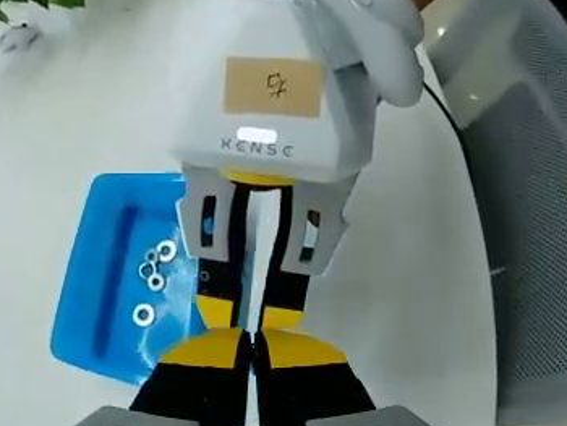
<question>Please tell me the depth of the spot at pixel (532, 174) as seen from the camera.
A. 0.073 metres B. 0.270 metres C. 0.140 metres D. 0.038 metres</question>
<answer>B</answer>
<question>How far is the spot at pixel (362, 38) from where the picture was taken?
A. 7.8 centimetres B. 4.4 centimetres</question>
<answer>A</answer>
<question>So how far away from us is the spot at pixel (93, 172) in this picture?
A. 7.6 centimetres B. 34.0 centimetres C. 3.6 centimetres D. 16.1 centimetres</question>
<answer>B</answer>
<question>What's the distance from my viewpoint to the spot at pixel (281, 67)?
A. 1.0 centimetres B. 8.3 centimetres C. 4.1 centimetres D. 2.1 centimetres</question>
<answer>B</answer>
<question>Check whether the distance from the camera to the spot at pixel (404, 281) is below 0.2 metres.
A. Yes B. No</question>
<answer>B</answer>
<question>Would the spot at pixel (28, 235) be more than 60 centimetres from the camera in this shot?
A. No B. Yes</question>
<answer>A</answer>
